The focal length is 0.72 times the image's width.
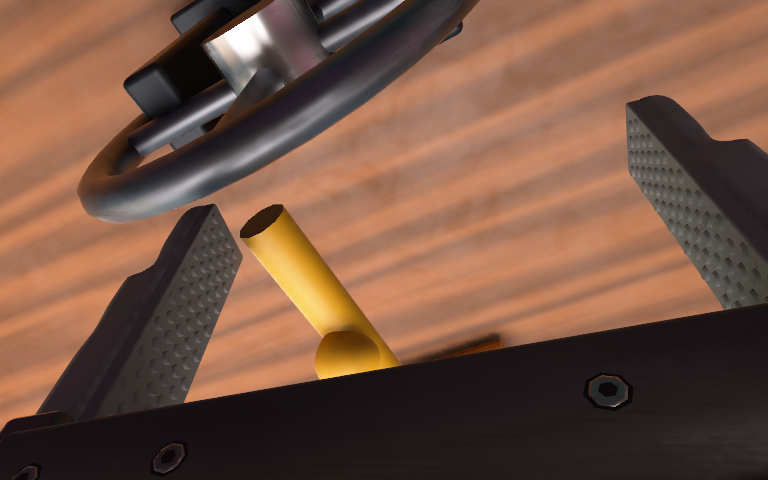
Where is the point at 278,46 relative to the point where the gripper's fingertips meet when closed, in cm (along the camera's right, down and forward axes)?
(-4.7, -5.6, 5.0)

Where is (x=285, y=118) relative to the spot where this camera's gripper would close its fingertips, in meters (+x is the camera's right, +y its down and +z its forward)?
(-0.034, -0.017, -0.008)

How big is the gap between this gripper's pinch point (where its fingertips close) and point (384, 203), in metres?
0.244

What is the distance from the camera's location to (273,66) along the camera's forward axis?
0.671 feet

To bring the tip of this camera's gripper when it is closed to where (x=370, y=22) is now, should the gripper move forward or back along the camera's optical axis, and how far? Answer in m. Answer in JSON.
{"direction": "forward", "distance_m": 0.057}

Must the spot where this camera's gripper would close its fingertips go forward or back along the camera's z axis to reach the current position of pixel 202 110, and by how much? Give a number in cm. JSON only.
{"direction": "forward", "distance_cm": 8.1}

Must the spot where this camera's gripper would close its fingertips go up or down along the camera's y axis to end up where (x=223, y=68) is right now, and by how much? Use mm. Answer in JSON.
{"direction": "up", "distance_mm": 51}

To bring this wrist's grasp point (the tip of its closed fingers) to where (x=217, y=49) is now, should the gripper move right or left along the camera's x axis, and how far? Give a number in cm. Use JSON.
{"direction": "left", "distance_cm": 6.9}

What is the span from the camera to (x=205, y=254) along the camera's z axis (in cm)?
14.4

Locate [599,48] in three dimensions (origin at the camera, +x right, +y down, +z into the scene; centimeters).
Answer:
(12.6, -11.2, 32.5)

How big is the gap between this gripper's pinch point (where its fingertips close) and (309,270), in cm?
4.3

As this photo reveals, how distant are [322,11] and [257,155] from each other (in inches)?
6.60

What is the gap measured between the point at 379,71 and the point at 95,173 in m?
0.121

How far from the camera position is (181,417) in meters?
0.071

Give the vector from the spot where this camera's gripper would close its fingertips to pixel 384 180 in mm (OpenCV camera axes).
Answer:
(-8, -27, 233)

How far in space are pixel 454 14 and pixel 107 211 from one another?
12.0 cm

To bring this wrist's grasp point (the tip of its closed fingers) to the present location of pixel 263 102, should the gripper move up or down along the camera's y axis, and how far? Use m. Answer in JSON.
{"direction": "up", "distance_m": 0.022}

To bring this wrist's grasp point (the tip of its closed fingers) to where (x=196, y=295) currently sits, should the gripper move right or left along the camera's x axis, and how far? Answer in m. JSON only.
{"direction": "left", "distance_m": 0.054}

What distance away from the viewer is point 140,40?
339 millimetres

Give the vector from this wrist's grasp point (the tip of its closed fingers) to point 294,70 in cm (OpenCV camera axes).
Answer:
(-4.2, -4.9, 5.5)
